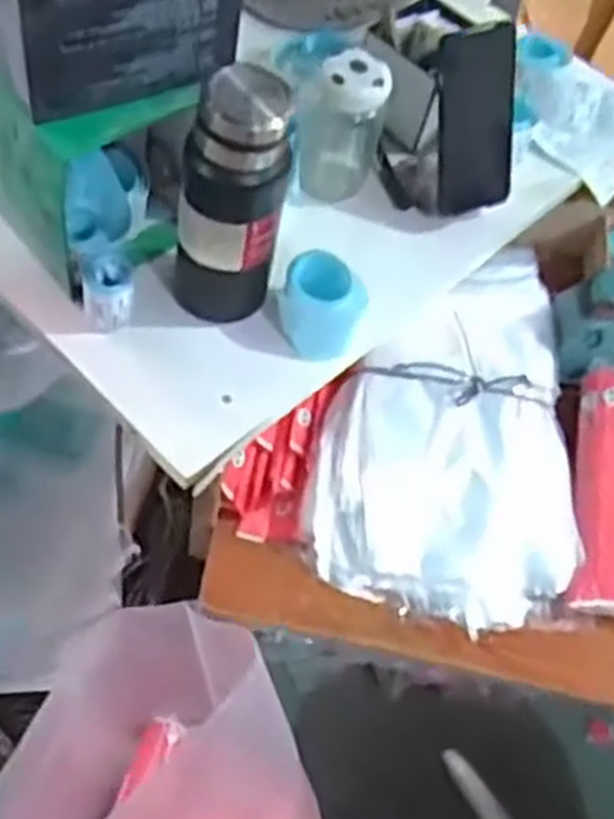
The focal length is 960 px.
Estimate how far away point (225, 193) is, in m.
0.721
